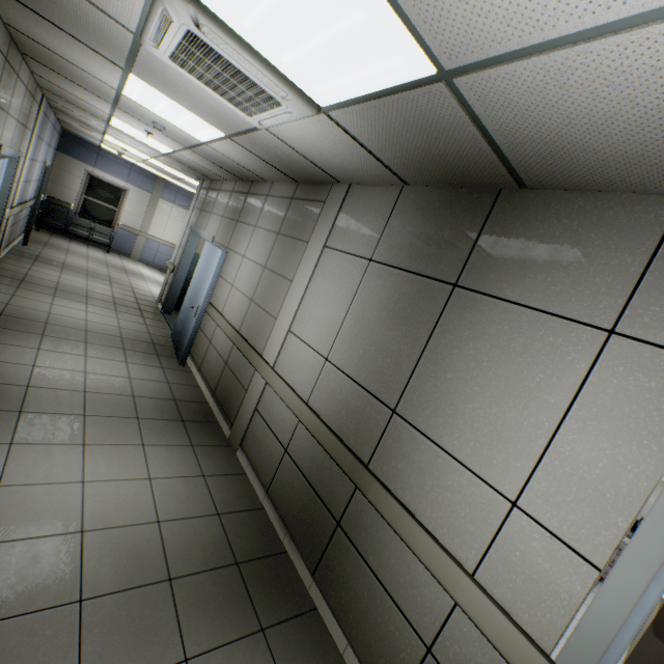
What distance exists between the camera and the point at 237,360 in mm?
4484

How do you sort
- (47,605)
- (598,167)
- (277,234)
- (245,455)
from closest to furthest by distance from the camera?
(598,167), (47,605), (245,455), (277,234)

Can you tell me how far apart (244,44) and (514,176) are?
68.2 inches

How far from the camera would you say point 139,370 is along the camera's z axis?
4.83 meters

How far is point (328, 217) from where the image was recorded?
3.61 meters

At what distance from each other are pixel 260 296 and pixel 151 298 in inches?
231

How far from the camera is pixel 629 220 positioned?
1.67m

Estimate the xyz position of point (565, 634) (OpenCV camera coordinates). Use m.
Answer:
(2.37, 3.06, 3.36)

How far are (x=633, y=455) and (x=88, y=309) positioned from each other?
7.63 meters

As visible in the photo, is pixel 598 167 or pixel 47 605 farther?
pixel 47 605

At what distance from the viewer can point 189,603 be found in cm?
218

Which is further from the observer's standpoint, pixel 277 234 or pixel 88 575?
pixel 277 234

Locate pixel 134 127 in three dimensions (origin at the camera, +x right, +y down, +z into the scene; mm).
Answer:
(-3214, -3332, 5398)

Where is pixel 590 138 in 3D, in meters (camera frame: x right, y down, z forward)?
(1.12, -0.84, 1.43)

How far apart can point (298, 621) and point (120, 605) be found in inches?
46.0

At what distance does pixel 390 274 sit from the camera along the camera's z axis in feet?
9.12

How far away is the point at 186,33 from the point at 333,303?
2.14m

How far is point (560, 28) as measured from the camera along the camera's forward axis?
1.04m

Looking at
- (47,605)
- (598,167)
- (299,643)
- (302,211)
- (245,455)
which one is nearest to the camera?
(598,167)

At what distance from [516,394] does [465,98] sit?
5.01 feet

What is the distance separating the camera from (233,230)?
5.70 m

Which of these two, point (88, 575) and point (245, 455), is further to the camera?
point (245, 455)

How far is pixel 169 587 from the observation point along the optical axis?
221cm
